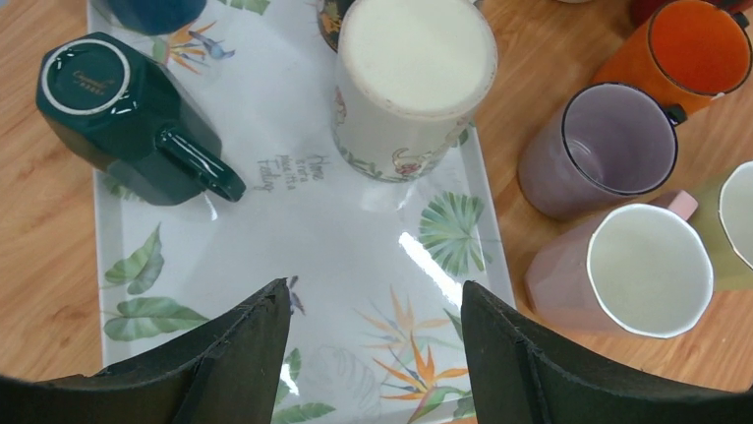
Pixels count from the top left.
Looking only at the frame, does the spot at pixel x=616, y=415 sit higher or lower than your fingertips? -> lower
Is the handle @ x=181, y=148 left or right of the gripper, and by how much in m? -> left: 0.124m
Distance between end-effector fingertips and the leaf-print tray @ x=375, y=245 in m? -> 0.199m
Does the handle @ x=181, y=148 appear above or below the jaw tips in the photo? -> above
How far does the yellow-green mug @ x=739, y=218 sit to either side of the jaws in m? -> right: 0.247m
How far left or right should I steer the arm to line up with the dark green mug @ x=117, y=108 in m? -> left: 0.143m
